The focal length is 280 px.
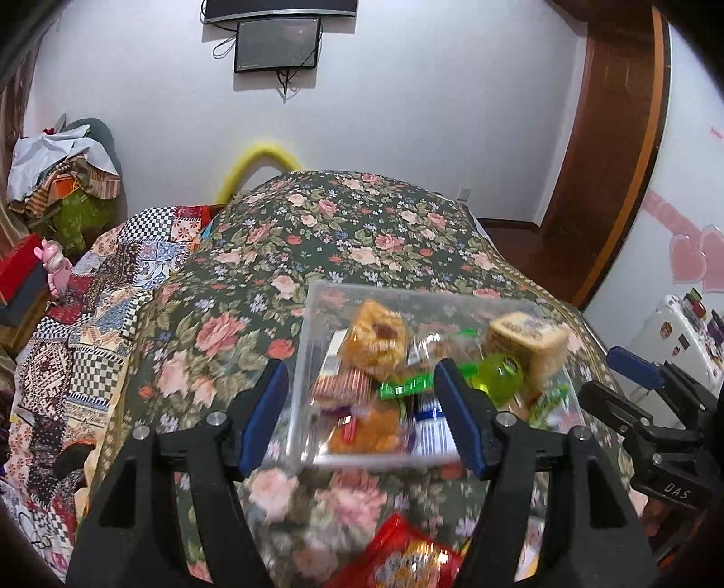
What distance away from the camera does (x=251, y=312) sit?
313 millimetres

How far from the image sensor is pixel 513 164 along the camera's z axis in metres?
1.63

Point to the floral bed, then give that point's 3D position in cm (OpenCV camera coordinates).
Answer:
(353, 226), at (-2.0, -13.6, 56.4)

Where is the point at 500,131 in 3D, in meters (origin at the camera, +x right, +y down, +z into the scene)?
(0.897, -1.055, 1.439)

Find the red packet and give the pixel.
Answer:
[407, 557]

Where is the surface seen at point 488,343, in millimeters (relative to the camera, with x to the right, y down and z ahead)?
(121, 49, 247)

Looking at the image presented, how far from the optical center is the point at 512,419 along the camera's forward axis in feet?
0.23

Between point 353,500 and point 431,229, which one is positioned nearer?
point 353,500

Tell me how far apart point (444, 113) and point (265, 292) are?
5.038 feet

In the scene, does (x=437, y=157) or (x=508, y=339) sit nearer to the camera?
(x=508, y=339)

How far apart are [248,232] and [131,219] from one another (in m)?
0.63

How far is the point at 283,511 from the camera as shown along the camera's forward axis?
0.540 feet

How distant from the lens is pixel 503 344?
230 mm

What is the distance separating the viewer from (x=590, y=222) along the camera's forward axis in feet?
4.72

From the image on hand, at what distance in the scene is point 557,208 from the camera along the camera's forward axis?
174.1 centimetres

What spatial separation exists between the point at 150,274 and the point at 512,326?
0.92 m

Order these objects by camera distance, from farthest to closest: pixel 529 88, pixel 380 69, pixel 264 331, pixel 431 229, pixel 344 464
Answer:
pixel 529 88 > pixel 380 69 > pixel 431 229 > pixel 264 331 > pixel 344 464

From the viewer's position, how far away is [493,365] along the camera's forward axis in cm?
21.0

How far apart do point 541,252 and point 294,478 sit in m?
2.27
